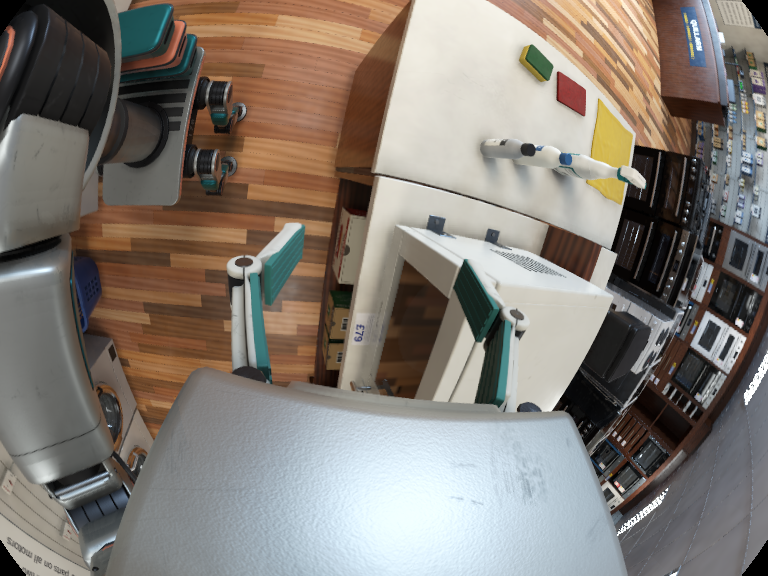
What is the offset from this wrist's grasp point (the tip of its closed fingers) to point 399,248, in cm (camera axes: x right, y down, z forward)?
(2.8, -5.7, 32.1)

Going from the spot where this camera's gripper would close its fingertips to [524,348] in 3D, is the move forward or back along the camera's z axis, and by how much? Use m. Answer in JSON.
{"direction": "forward", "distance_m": 0.194}

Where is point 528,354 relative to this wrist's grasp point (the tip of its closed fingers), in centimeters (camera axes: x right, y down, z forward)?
(22.2, 11.6, 20.5)

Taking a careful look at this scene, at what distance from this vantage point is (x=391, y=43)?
553 millimetres

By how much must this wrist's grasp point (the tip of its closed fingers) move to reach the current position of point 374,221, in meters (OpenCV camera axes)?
(-0.018, -0.113, 0.349)

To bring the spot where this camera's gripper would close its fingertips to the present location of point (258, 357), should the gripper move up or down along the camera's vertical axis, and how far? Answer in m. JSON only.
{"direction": "down", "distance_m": 0.035}

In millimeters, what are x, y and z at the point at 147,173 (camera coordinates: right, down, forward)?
(-677, -328, 539)

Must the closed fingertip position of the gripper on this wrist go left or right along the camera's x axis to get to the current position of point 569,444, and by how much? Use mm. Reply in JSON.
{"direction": "right", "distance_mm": 45}

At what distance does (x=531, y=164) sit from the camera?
1.771ft

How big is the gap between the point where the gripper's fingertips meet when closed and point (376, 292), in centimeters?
41.7

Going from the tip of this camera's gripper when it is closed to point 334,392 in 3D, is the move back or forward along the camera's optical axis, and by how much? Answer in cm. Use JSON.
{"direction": "back", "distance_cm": 11.3}

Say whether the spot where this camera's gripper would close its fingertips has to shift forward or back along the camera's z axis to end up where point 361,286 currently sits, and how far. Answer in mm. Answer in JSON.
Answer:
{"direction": "forward", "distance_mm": 399}

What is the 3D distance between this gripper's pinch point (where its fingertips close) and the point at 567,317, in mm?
365

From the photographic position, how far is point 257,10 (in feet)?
2.410

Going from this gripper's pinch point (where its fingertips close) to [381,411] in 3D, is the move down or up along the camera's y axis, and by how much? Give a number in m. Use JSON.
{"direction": "down", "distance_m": 0.039}

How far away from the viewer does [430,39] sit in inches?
16.36

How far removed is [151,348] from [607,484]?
6803mm

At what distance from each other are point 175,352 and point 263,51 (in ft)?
5.621

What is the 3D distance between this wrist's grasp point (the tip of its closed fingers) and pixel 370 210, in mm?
379

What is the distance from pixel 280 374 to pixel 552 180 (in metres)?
1.719
